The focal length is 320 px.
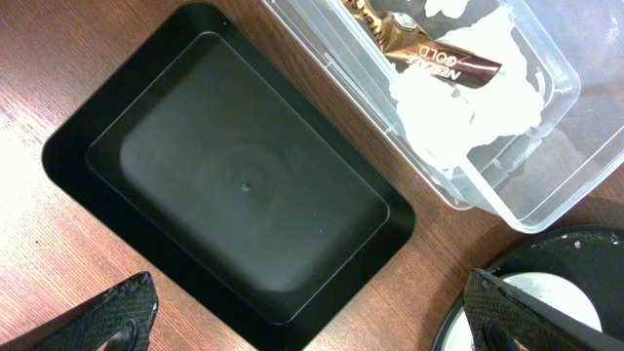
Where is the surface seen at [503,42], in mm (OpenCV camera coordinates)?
(184, -129, 303)

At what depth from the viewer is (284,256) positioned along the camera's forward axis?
311mm

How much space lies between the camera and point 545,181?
270mm

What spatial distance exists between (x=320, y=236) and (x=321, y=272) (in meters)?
0.037

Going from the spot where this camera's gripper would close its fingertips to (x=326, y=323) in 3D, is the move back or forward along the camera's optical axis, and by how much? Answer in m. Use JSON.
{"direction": "forward", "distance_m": 0.189}

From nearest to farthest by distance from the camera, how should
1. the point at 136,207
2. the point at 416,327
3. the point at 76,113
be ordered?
the point at 76,113 < the point at 136,207 < the point at 416,327

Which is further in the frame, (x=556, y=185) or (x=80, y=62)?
(x=80, y=62)

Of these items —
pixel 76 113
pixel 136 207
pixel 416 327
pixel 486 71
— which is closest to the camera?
pixel 76 113

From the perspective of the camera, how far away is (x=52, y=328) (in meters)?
0.062

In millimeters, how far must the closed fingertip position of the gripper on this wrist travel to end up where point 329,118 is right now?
207

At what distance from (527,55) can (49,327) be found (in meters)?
0.401

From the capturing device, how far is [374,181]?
0.309m

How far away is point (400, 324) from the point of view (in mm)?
337

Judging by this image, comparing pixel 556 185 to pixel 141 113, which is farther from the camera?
pixel 141 113

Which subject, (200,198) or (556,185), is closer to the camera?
(556,185)

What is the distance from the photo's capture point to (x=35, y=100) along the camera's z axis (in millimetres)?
271

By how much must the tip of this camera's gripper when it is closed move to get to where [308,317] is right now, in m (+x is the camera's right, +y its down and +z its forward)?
(-0.003, 0.103, 0.211)

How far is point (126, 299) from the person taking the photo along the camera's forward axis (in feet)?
0.264

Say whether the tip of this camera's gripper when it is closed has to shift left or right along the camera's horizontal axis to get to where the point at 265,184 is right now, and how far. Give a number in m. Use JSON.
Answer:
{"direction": "left", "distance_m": 0.044}

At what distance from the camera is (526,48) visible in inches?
12.41

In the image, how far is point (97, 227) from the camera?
28.8cm

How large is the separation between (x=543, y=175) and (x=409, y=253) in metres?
0.143

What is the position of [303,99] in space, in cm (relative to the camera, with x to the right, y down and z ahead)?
(-0.8, -6.8, 28.3)

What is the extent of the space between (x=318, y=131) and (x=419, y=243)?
0.158 m

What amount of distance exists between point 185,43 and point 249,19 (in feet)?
0.199

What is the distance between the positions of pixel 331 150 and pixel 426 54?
11.9 centimetres

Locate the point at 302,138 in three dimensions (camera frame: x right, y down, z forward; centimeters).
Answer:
(-1.0, -3.6, 30.1)
